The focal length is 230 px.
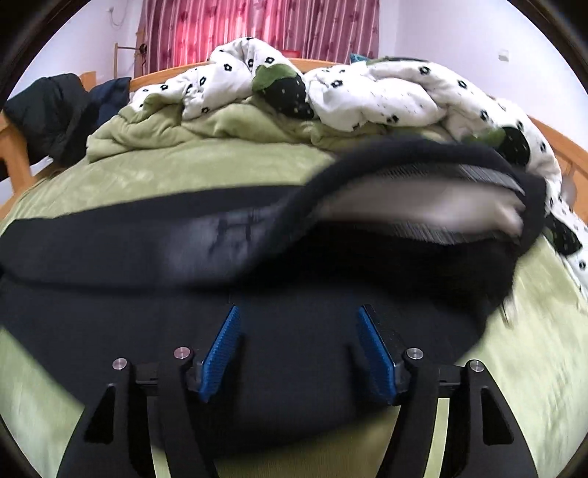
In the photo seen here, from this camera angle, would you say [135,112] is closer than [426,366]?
No

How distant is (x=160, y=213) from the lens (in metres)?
0.240

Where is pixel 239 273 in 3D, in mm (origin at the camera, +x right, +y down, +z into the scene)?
(-39, 15, 148)

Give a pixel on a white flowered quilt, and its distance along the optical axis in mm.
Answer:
(368, 85), 350 mm

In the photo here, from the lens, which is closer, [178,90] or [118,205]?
[118,205]

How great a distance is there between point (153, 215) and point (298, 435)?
269 millimetres

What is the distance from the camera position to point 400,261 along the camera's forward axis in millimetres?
171

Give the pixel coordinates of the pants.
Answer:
(221, 257)

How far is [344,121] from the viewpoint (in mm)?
408

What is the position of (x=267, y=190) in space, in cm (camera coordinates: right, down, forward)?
(-3.8, -7.6, 27.7)

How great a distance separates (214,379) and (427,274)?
6.72 inches

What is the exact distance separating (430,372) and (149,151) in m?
0.686

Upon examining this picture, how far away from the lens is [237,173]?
1.177 feet

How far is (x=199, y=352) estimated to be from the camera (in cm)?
7.5

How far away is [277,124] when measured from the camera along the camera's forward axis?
0.488 meters

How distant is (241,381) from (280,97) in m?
0.540

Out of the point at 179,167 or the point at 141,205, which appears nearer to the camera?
the point at 141,205

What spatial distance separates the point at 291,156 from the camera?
43.7 centimetres

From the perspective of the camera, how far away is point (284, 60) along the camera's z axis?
42.7 cm
